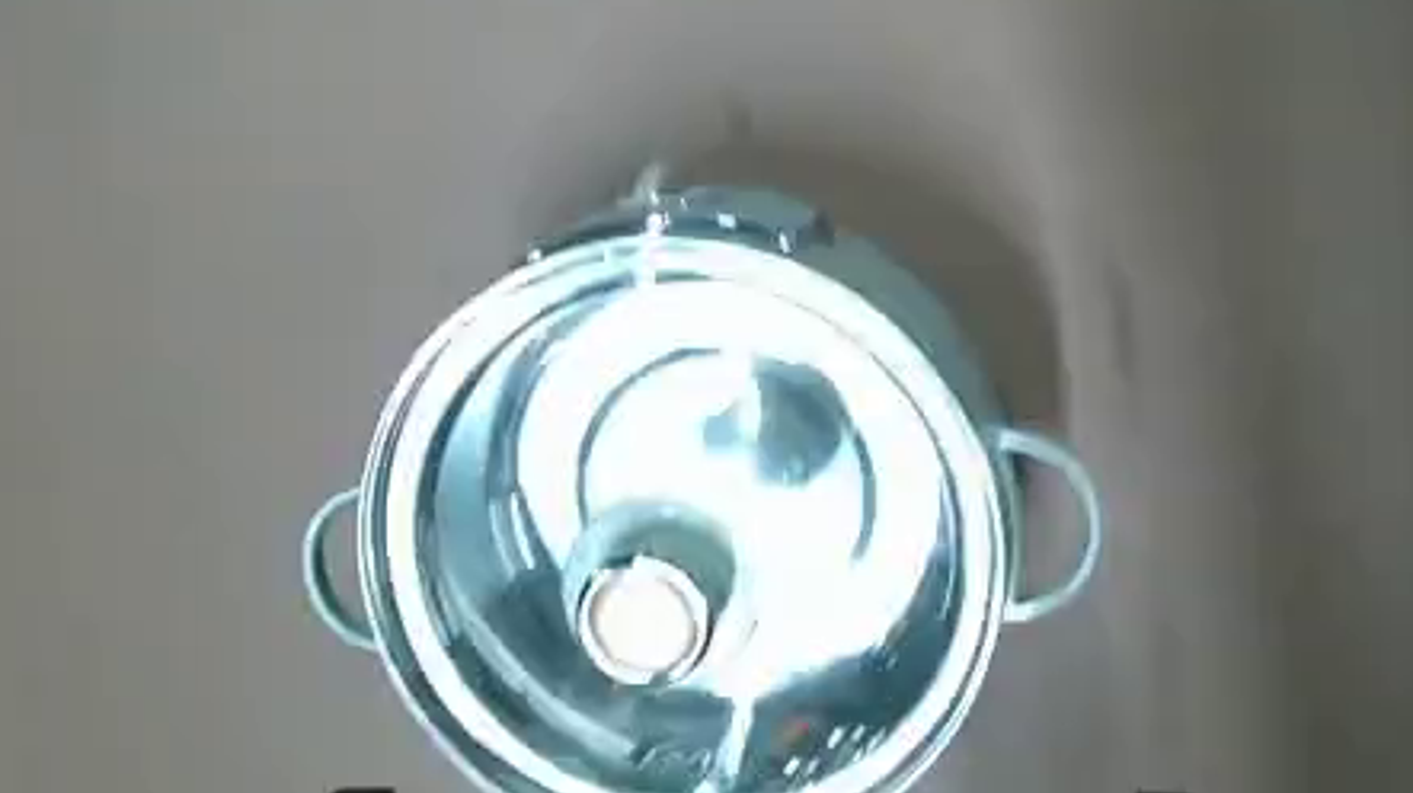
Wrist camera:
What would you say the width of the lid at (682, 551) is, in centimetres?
roughly 24.3 cm
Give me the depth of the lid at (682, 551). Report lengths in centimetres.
Depth: 42.0 cm.
